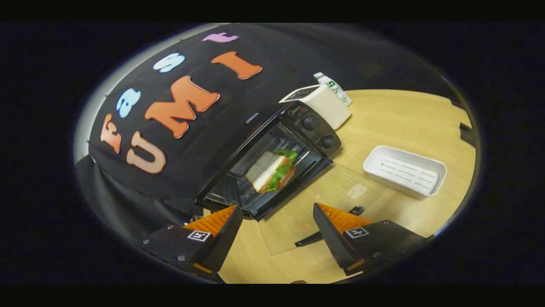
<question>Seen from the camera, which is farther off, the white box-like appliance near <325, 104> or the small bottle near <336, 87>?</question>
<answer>small bottle</answer>
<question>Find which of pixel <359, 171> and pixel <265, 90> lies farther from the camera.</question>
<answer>pixel <265, 90></answer>
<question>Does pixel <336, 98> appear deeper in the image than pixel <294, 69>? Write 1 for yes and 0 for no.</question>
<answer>0</answer>
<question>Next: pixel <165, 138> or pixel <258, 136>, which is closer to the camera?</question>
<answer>pixel <258, 136></answer>
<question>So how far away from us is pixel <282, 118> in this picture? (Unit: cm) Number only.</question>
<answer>25.9</answer>
